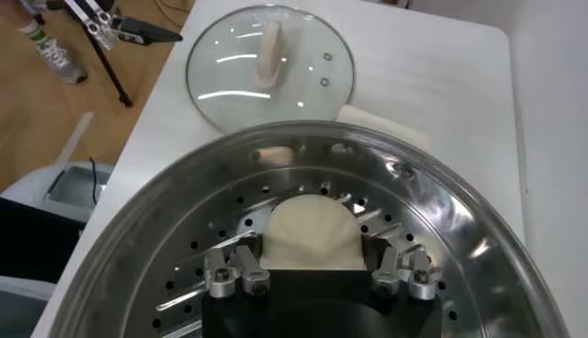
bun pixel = x=310, y=231
